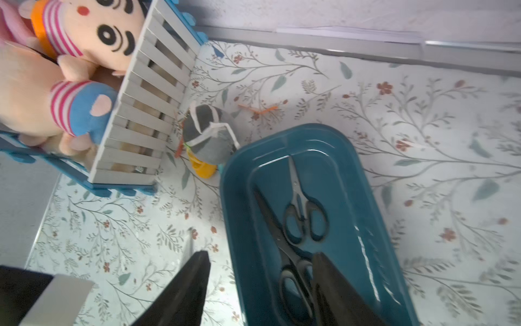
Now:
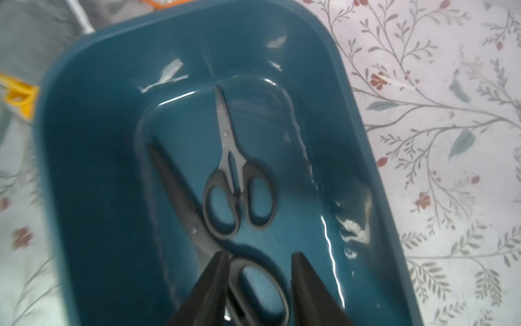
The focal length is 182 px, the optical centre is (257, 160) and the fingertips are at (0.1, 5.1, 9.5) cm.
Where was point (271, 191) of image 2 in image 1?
[324, 219]
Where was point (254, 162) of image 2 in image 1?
[313, 201]
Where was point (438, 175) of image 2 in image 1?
[462, 215]
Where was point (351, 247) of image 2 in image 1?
[381, 264]
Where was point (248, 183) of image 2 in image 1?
[309, 214]
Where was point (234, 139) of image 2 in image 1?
[300, 186]
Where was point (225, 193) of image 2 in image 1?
[295, 218]
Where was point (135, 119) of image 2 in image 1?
[247, 175]
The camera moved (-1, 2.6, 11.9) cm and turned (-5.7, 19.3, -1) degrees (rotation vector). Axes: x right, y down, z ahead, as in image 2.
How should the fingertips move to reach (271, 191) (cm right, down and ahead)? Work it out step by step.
In image 1: (324, 219)
Lens distortion: small
With the camera's turn undone = (324, 219) rotated by (5.7, -19.3, 1) degrees = (258, 197)
Parallax in x = 258 − 271 = -13 px
Pixels from centre = 258 − 257 = 1 px
Depth = (focal length × move right − pixels from centre × move ahead) ÷ parallax = (182 × (-1) − 1 × 11.9) ÷ (-13) = (-182 − 11.9) ÷ (-13) = -193.9 ÷ (-13) = 14.9 cm
Right of the camera = (x − centre x) × depth ÷ focal length = (271 − 257) × 14.9 ÷ 182 = 1.1 cm
Down from the camera = (y − centre y) × depth ÷ focal length = (191 − 160) × 14.9 ÷ 182 = 2.5 cm
Offset = (right, down, depth) − fingertips = (1.1, 2.5, 14.9) − (0.1, 5.1, 9.5) = (1.0, -2.6, 5.4) cm
Between the fingers? no
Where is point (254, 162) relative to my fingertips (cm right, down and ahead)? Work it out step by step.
In image 1: (313, 201)
Lens distortion: small, but non-square pixels can throw off triangulation
Depth by eye ≈ 16.2 cm
Right of the camera = (x − centre x) × depth ÷ focal length = (254 − 257) × 16.2 ÷ 182 = -0.3 cm
Down from the camera = (y − centre y) × depth ÷ focal length = (162 − 160) × 16.2 ÷ 182 = 0.2 cm
Offset = (right, down, depth) − fingertips = (-0.3, 0.2, 16.2) − (0.1, 5.1, 9.5) = (-0.4, -4.9, 6.7) cm
Between the fingers? no
